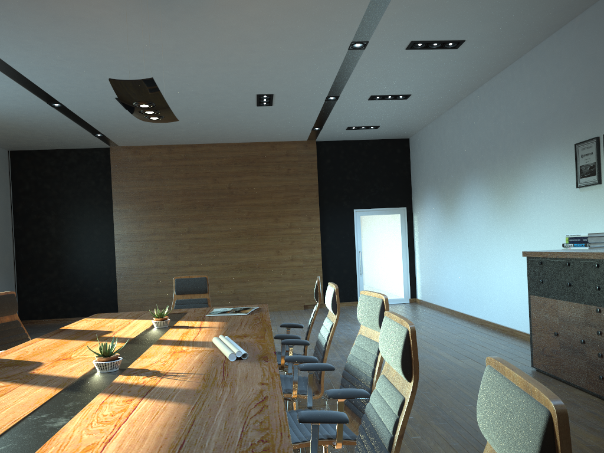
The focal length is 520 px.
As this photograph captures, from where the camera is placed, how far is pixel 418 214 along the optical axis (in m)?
11.4

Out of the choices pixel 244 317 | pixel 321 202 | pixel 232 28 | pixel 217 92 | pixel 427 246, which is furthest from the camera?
pixel 321 202

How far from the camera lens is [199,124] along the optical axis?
9.59m

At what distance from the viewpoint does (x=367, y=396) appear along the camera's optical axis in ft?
8.38

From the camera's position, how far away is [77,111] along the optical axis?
8.35m

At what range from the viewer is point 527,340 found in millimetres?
6908

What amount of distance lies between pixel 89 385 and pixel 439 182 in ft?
28.2

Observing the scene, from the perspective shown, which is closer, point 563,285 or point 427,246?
point 563,285

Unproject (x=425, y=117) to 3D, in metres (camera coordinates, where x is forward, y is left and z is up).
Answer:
(9.87, -2.34, 2.51)

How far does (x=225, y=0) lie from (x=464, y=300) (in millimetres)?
6338

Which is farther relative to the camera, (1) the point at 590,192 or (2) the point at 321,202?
(2) the point at 321,202

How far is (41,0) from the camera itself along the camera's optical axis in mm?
4699

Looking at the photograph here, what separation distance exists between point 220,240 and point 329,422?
9382 mm

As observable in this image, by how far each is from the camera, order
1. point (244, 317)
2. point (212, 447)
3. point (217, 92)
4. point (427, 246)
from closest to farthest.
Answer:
point (212, 447), point (244, 317), point (217, 92), point (427, 246)

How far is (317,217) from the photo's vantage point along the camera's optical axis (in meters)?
11.5

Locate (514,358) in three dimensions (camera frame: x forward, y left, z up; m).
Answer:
(5.98, -2.43, -1.23)

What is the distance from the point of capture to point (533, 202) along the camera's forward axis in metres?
6.65

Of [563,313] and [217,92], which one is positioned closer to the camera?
[563,313]

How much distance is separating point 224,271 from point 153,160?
9.28ft

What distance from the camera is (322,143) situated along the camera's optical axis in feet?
38.1

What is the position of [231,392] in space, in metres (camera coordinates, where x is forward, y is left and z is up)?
(2.20, 0.30, -0.60)

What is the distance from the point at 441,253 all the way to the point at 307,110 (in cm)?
375

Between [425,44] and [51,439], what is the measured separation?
5902 millimetres
